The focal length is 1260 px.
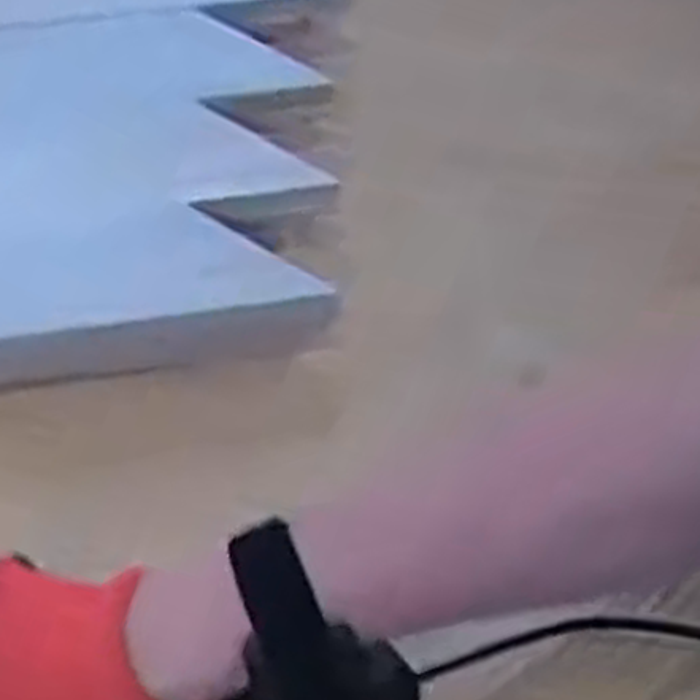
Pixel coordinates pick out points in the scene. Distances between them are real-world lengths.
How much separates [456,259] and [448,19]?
172 mm

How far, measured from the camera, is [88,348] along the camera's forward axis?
0.56 metres

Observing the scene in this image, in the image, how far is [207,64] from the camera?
63.0 cm

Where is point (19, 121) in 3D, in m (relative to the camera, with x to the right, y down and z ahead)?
(-0.156, -0.108, 0.604)

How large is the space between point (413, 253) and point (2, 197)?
0.20 m

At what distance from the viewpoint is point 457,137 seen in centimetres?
67.9

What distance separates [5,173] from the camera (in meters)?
0.59

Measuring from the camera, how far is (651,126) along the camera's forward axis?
2.338 feet

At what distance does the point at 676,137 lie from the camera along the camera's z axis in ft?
2.33

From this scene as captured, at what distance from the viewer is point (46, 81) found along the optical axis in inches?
24.05

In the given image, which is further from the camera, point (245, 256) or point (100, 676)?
point (245, 256)

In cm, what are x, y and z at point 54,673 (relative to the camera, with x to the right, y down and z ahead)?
(-9.2, 10.1, 38.0)

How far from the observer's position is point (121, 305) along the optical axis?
1.801 feet

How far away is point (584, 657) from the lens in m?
0.48

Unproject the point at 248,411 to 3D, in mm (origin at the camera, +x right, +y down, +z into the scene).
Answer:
(-46, 28, 574)

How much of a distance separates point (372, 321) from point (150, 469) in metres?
0.14

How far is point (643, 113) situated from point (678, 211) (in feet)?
0.24

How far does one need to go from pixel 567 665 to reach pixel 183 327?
0.22m

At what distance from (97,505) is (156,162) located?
0.17m
